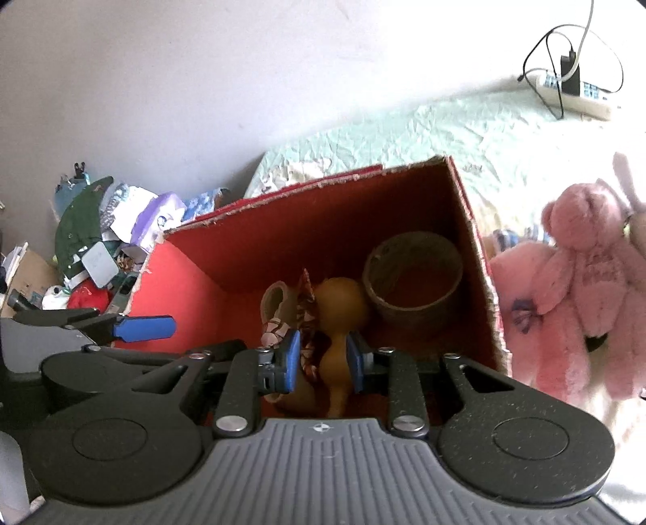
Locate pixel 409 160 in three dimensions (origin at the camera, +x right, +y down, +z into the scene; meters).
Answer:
(0.134, -0.156, 0.432)

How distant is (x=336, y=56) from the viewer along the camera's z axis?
1.557ft

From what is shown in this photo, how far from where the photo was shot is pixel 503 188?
0.33 meters

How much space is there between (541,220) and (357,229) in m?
0.16

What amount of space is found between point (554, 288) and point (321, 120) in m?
0.56

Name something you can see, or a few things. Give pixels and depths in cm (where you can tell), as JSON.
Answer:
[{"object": "pink plush bear", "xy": [582, 259]}, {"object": "gourd", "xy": [339, 319], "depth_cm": 25.5}, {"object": "basket", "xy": [412, 283], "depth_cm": 28.4}]

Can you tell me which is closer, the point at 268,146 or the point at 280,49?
the point at 280,49

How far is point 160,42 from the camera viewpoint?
0.44 metres

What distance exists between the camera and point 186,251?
0.33 metres

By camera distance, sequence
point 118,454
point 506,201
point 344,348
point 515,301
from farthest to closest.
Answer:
point 506,201 → point 344,348 → point 515,301 → point 118,454

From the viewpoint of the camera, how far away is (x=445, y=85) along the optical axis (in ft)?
1.60

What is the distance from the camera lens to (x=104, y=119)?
0.58 metres

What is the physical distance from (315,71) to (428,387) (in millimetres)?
591

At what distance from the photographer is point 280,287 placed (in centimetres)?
30.8

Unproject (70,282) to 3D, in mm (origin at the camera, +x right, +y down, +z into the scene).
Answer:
(-658, 54, 576)

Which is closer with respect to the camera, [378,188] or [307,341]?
[378,188]

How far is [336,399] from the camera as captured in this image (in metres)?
0.23

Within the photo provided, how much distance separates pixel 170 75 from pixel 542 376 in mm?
776
